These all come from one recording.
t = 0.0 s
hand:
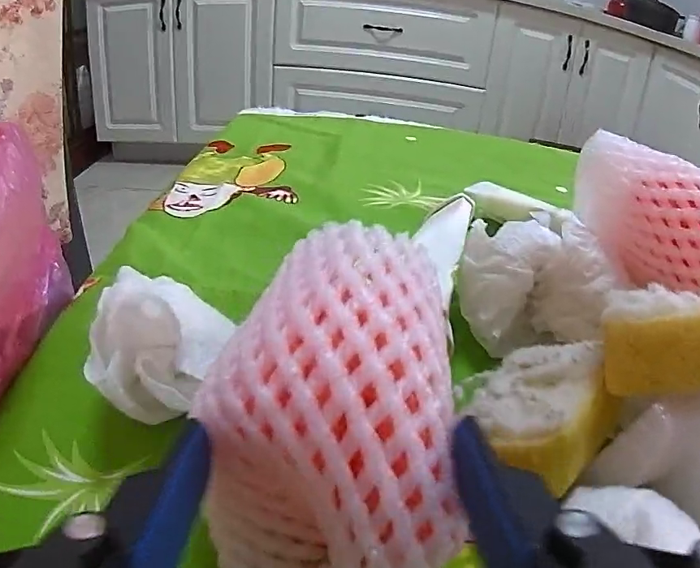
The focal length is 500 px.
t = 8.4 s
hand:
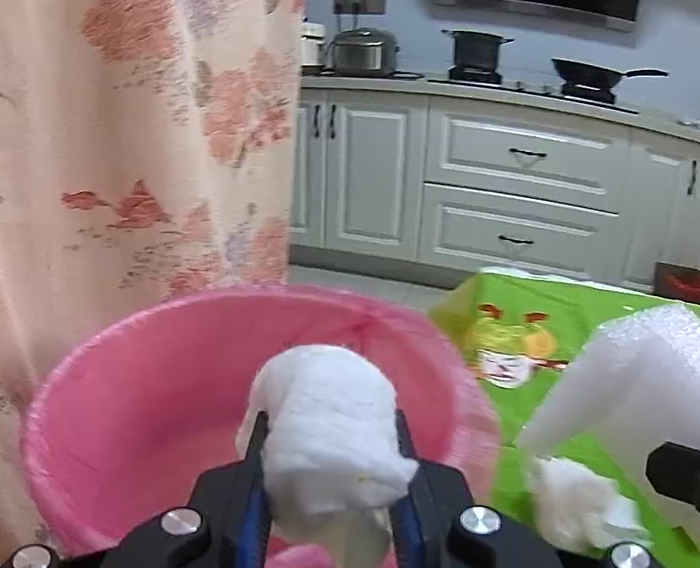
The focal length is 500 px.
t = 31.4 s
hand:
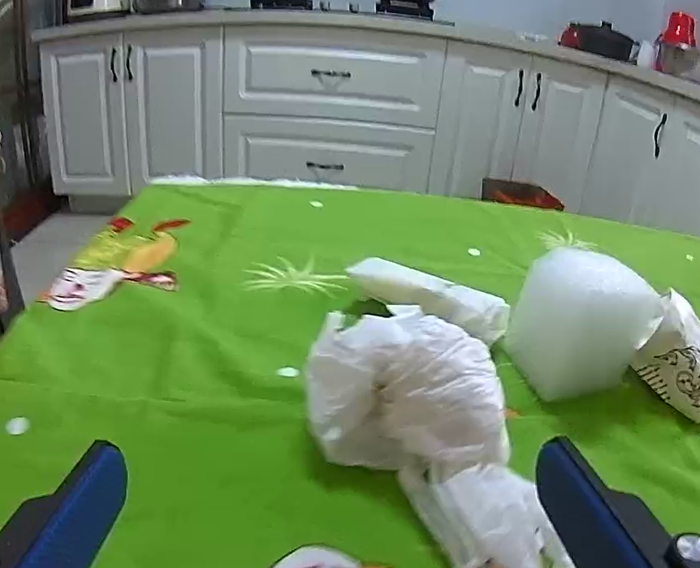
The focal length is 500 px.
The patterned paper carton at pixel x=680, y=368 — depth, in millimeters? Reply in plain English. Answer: The depth is 235 mm.
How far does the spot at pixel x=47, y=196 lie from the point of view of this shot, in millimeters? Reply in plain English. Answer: It's roughly 1866 mm from the lens.
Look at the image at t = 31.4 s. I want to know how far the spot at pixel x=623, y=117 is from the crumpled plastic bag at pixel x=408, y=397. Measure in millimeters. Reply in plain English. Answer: Approximately 1611 mm.
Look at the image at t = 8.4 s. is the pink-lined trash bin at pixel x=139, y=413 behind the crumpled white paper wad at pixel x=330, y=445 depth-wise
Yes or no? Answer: Yes
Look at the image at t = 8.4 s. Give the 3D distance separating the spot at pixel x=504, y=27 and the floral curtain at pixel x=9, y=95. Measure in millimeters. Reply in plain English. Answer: Close to 2163 mm.
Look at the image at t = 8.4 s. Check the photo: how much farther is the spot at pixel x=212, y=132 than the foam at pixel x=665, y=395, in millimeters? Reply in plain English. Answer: 376 mm, approximately.
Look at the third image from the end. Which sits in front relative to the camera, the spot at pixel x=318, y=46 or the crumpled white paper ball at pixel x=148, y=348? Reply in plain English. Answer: The crumpled white paper ball at pixel x=148, y=348, I think.
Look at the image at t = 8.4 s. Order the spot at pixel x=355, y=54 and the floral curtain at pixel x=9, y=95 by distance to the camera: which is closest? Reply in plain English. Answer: The floral curtain at pixel x=9, y=95 is closer to the camera.
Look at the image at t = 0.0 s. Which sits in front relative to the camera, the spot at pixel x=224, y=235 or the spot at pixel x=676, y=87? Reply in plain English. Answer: Pretty sure it's the spot at pixel x=224, y=235.
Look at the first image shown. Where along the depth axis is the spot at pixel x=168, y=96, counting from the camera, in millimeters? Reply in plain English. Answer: Close to 1722 mm.
